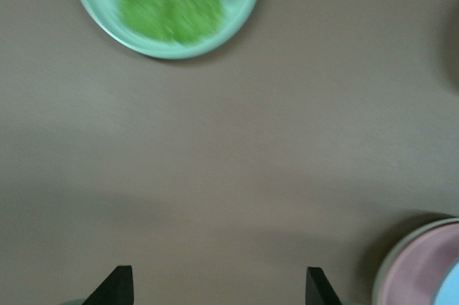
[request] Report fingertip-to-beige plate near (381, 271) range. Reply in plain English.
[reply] The gap between the jaw tips and the beige plate near (381, 271) is about 28.2 centimetres.
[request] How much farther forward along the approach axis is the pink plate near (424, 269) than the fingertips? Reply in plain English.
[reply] Projected onto the approach axis, the distance from the fingertips to the pink plate near (424, 269) comes to 17.0 centimetres.
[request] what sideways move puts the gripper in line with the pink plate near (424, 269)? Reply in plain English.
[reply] The lateral offset of the pink plate near (424, 269) from the gripper fingertips is 22.7 centimetres to the right.
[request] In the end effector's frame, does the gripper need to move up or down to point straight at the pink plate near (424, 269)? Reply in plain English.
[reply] For pointing at the pink plate near (424, 269), the required vertical shift in the gripper frame is down.
